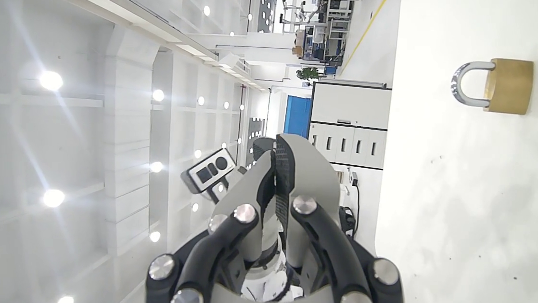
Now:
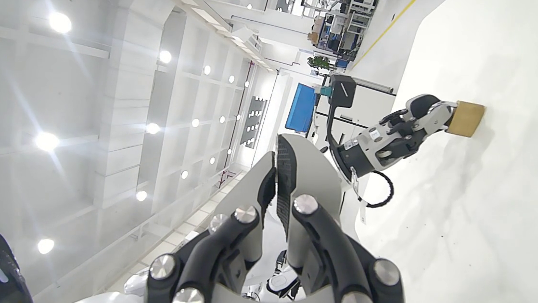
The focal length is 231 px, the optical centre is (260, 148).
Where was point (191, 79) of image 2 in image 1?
[187, 112]
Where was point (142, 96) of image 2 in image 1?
[137, 137]
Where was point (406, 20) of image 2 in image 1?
[385, 14]
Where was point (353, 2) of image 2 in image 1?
[329, 9]
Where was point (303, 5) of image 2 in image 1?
[282, 22]
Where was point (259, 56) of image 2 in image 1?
[249, 78]
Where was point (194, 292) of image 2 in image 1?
on the gripper
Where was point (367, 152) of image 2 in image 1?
moved
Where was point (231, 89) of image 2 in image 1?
[228, 115]
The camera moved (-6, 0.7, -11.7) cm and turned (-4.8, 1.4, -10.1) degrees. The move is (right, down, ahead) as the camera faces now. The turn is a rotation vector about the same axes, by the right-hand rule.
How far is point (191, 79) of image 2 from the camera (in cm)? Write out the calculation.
Match in image 1: (187, 112)
Lens distortion: small
Without the rotation = (187, 112) rotated by (4.8, -1.4, 10.1) degrees = (189, 78)
Shift in x = 189 - 191 = -2 px, too small to triangulate
Estimated depth ≈ 456.0 cm
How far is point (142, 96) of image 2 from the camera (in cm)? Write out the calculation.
Match in image 1: (137, 137)
Lens distortion: small
Without the rotation = (137, 137) rotated by (4.8, -1.4, 10.1) degrees = (134, 95)
Shift in x = 134 - 142 = -8 px, too small to triangulate
Estimated depth ≈ 358.5 cm
